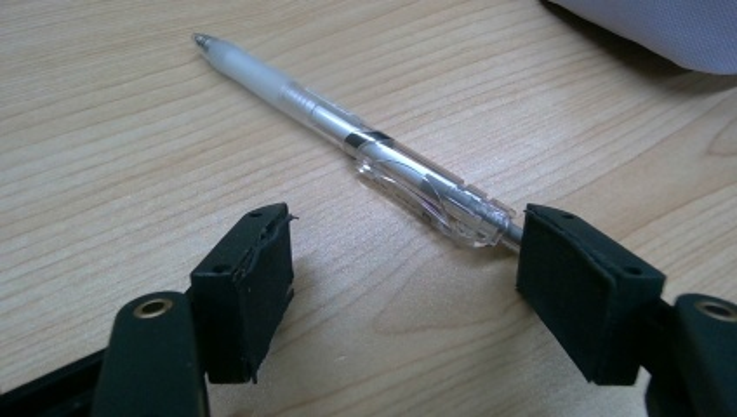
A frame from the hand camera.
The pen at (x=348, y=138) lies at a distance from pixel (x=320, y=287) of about 5 cm.
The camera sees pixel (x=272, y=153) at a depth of 13 cm.
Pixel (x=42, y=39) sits 16 cm from the camera.
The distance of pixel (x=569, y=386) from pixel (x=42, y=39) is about 23 cm.
